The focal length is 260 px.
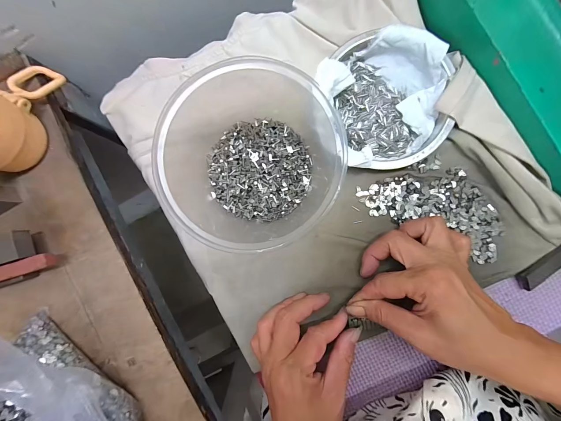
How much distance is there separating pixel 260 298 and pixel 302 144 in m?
0.155

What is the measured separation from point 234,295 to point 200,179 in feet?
0.390

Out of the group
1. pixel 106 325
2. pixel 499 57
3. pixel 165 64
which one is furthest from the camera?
pixel 165 64

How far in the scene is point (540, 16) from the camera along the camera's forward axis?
0.197 meters

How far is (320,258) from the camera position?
24.9cm

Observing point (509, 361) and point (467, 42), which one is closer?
point (509, 361)

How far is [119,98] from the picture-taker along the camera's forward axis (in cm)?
26.9

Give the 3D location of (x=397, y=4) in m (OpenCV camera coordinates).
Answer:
(0.109, -0.193, 0.244)

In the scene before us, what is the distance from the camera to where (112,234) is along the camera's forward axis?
0.242 meters

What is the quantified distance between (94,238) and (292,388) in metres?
0.215

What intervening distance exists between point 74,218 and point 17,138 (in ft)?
0.249

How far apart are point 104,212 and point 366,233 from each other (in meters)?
0.251

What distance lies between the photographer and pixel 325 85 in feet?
0.763

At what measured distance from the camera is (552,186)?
0.217 m

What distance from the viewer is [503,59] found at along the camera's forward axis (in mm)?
205

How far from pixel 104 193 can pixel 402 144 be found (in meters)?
0.325

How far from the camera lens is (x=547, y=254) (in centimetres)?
23.2

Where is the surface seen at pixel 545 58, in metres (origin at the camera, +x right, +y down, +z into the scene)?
(0.204, -0.117, 0.199)

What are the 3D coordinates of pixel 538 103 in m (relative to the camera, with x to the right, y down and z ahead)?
(0.199, -0.083, 0.200)

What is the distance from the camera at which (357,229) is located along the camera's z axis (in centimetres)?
25.1

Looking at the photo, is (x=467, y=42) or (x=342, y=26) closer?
(x=467, y=42)

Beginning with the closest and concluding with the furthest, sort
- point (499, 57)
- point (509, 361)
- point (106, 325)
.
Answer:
point (509, 361), point (499, 57), point (106, 325)
